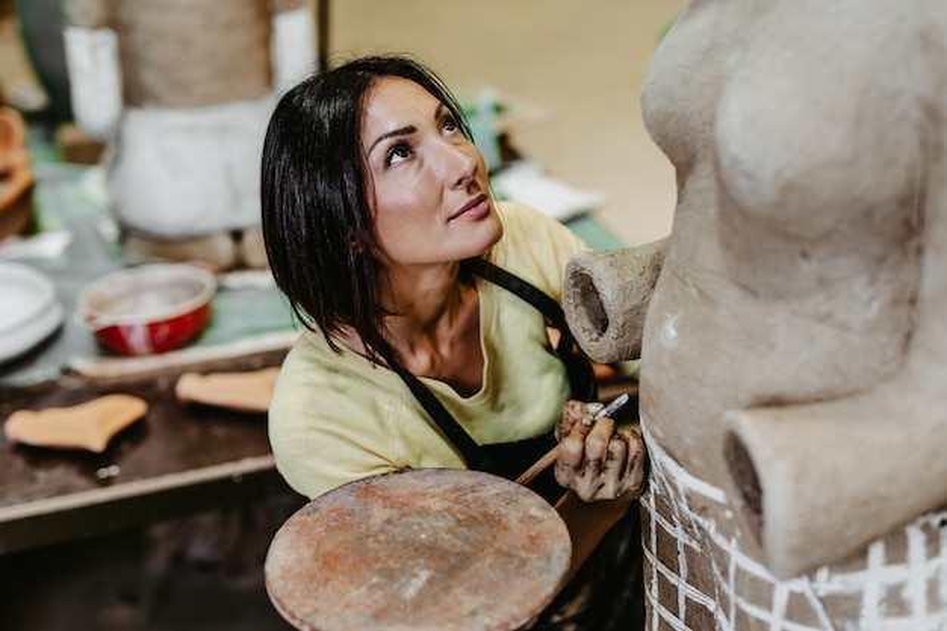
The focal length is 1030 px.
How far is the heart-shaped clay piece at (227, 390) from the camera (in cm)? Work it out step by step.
Endpoints: (175, 390), (273, 390)
Actual size ~ 19.8 cm
Apparent size = 273 - 175 = 98 px
Distance from the camera = focal length * actual size / apparent size = 1030 * 19.8 / 98 = 208.1 cm
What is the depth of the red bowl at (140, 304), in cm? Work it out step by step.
Endpoints: (79, 310), (214, 295)
Actual size ~ 31.1 cm
Apparent size = sqrt((214 - 79)**2 + (310 - 295)**2) = 136 px
Distance from the camera = focal length * actual size / apparent size = 1030 * 31.1 / 136 = 235.5 cm
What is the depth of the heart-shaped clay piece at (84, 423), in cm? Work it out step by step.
Endpoints: (5, 435), (147, 409)
Actual size ~ 27.6 cm
Apparent size = sqrt((147 - 5)**2 + (435 - 409)**2) = 144 px
Distance from the camera = focal length * actual size / apparent size = 1030 * 27.6 / 144 = 197.4 cm
